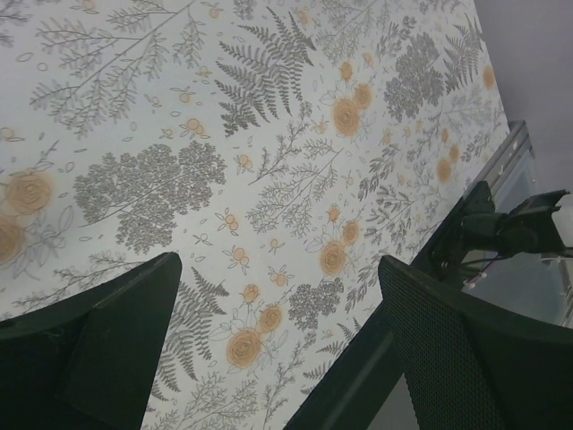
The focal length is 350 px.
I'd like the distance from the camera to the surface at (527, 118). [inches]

Roughly 26.9 in.

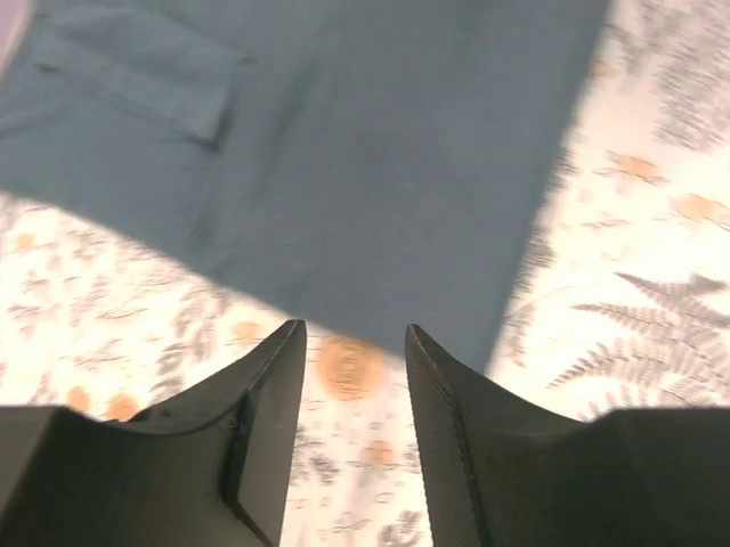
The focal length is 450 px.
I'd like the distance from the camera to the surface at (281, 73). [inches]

Roughly 11.7 in.

